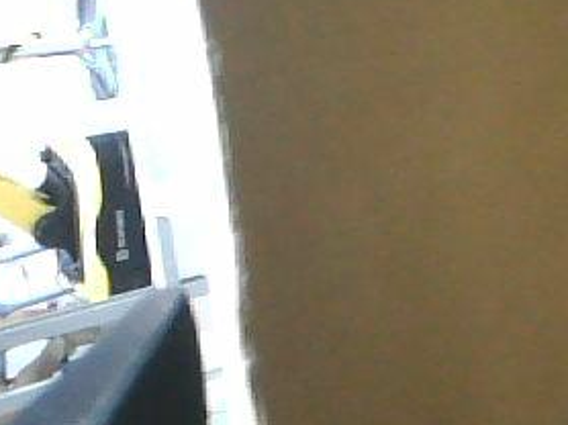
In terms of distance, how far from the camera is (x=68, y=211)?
11.799 ft

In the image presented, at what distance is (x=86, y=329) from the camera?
308.5cm

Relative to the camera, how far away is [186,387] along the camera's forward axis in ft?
0.376

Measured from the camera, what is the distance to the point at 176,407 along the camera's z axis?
4.38 inches

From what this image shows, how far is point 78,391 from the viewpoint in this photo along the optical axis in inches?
3.87
